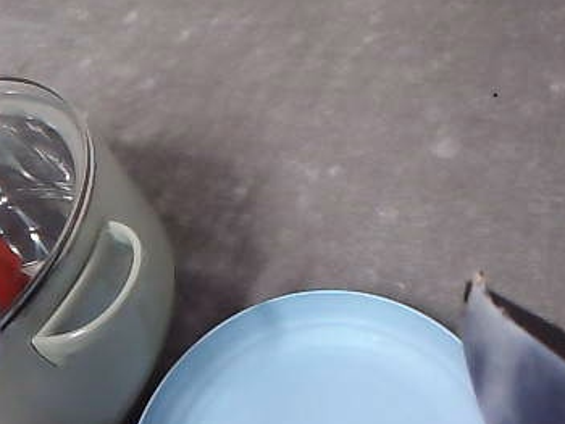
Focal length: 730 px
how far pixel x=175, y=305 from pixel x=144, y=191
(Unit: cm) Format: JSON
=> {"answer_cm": 11.2}
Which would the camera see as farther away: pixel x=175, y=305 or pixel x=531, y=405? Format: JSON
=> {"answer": "pixel x=175, y=305"}
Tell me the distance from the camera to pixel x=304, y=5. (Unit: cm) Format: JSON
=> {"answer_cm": 64.0}
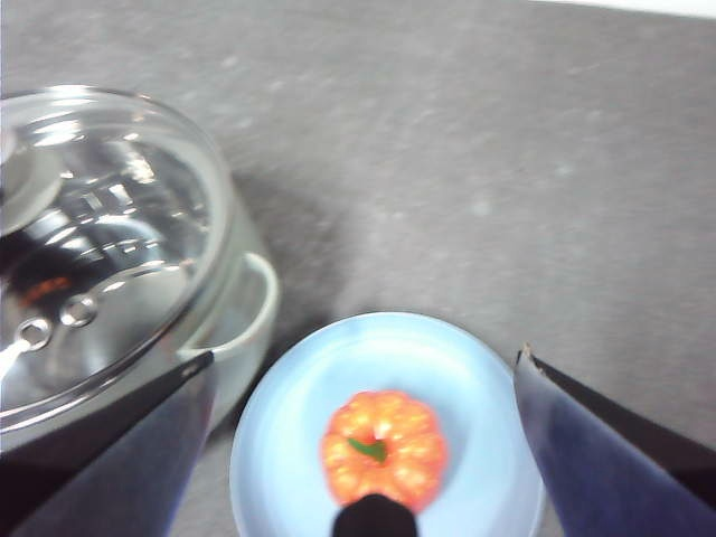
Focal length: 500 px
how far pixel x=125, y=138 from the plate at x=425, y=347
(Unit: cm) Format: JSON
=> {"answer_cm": 26.6}
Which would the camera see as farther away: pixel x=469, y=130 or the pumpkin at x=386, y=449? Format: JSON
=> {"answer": "pixel x=469, y=130"}
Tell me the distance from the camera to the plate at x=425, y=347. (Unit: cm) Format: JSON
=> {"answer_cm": 37.9}
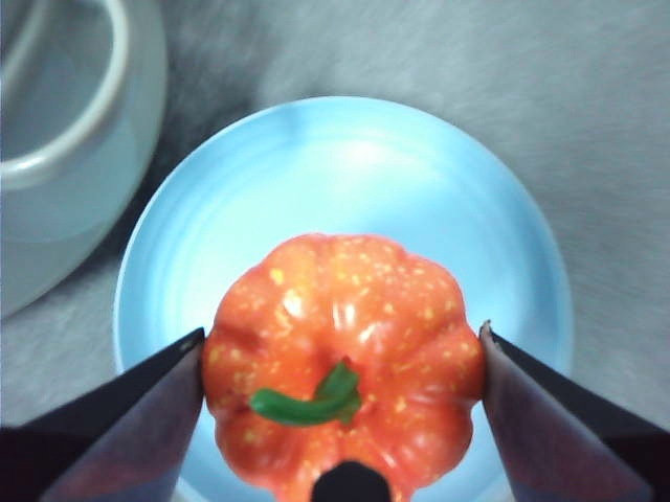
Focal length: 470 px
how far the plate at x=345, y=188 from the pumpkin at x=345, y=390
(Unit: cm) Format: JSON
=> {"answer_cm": 15.8}
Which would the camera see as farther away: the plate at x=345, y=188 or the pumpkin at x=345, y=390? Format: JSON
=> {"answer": "plate"}
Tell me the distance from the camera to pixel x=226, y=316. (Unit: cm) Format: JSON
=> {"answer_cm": 11.1}
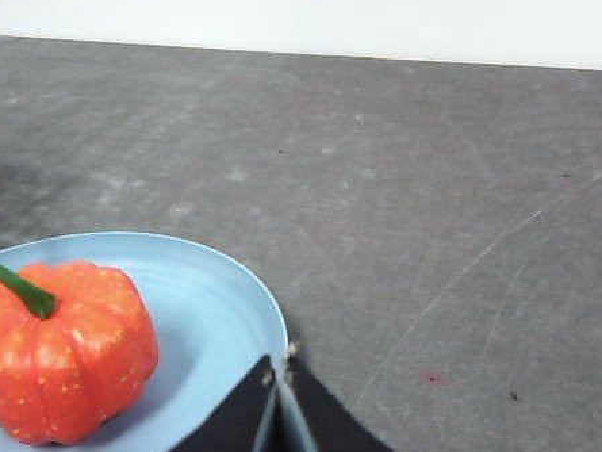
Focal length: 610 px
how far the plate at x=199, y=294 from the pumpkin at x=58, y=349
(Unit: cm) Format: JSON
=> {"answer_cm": 11.2}
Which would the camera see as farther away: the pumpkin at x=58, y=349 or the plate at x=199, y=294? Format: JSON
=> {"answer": "plate"}
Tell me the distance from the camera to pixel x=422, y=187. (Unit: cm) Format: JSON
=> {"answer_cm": 46.0}
